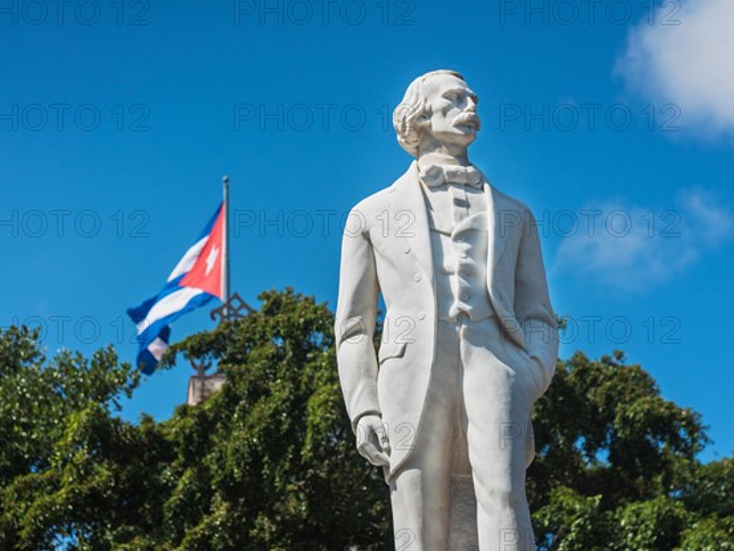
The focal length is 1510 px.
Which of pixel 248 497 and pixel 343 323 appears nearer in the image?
pixel 343 323

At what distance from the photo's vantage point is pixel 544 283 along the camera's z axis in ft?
34.0

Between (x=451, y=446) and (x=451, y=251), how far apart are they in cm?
131

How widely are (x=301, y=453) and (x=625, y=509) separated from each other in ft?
18.3

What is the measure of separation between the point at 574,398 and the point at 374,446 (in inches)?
769

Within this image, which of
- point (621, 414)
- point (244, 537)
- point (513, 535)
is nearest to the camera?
point (513, 535)

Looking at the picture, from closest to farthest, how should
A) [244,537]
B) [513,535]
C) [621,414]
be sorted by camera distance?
[513,535]
[244,537]
[621,414]

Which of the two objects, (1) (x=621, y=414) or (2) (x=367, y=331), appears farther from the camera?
(1) (x=621, y=414)

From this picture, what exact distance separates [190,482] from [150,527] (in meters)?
1.03

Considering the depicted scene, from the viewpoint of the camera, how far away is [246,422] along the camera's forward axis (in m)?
25.3

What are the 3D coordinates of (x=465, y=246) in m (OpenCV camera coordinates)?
(0.66, -0.19, 10.08)

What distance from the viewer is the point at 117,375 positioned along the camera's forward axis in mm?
28020

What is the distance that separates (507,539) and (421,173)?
2640 millimetres

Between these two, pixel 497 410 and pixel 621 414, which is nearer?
pixel 497 410

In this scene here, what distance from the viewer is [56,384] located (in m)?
28.1

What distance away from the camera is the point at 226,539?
23851 millimetres

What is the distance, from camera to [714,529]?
24353 mm

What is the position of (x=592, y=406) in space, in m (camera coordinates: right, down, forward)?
(4.34, 2.53, 29.02)

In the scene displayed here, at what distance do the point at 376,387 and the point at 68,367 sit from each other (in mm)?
19193

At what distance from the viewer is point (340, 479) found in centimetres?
2550

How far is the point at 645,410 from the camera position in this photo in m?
28.6

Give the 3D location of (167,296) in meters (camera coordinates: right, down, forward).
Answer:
(-4.86, 0.52, 36.86)

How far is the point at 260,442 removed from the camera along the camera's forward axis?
2490cm
